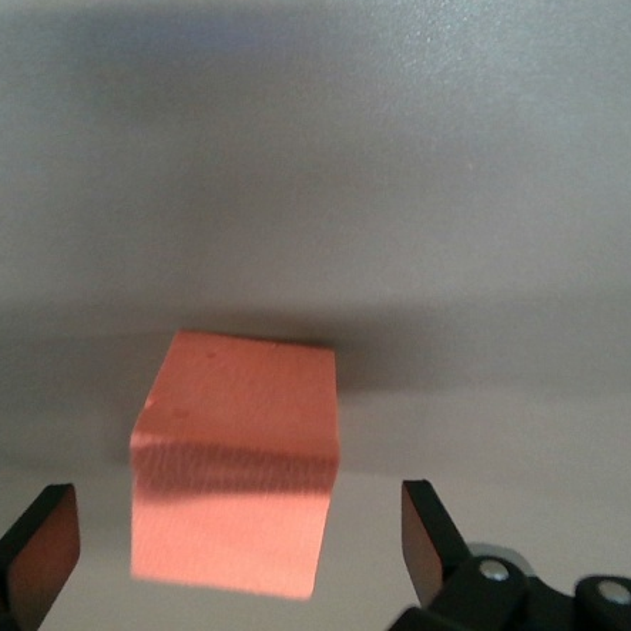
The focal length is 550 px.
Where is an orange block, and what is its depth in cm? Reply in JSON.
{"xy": [234, 439], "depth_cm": 14.9}
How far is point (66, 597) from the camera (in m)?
0.273
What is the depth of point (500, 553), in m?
0.246
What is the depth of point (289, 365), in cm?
19.0
